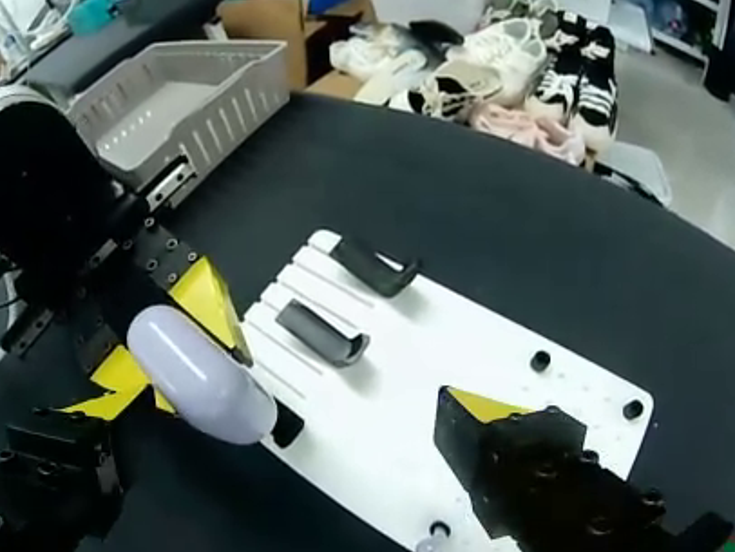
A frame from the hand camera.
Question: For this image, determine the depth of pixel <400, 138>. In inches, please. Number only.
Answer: 14.8

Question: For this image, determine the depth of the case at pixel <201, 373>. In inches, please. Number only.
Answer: 3.7

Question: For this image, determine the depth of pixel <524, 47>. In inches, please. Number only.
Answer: 29.3

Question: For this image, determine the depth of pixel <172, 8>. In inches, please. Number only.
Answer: 36.3

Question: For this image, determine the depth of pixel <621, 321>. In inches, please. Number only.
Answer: 9.6

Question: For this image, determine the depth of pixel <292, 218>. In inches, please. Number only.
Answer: 13.3

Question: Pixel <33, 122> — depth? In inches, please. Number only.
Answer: 4.0

